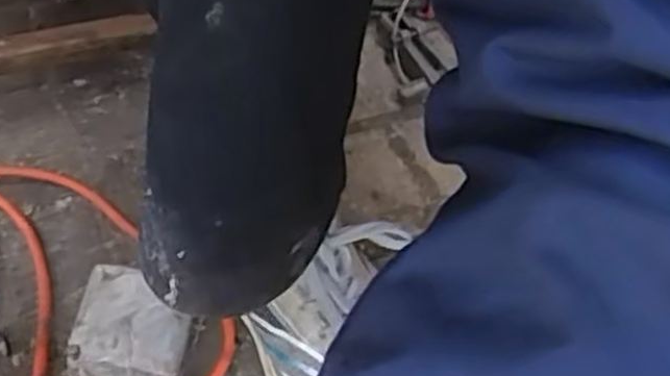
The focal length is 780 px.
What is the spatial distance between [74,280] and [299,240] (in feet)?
0.806

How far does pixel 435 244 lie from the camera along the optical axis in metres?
0.155

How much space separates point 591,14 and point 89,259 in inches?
18.64

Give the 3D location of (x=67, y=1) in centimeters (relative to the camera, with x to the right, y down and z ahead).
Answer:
(-26.4, -18.4, 74.7)

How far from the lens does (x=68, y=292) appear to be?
0.533m

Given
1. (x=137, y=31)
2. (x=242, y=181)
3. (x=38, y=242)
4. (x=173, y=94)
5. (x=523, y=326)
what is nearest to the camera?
(x=523, y=326)

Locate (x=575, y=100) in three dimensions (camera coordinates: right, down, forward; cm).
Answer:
(4.4, -1.6, 14.9)

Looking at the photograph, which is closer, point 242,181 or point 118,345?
point 242,181

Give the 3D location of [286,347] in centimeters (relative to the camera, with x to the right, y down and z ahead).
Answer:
(-2.9, 9.4, 45.3)

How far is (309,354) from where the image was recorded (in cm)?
44.6

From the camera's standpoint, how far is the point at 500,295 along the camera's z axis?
14.2cm

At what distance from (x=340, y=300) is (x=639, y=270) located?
1.052 ft

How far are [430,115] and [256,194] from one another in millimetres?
131

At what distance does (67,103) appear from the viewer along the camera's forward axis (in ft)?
2.116

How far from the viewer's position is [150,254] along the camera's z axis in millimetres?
349

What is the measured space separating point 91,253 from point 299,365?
0.198 m

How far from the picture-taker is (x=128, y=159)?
2.015ft

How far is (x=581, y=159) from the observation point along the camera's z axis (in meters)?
0.146

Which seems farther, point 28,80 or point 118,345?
point 28,80

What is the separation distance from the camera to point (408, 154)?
2.142ft

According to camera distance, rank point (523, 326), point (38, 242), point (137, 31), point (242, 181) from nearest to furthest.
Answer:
point (523, 326) < point (242, 181) < point (38, 242) < point (137, 31)

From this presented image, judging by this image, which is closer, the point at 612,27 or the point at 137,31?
the point at 612,27
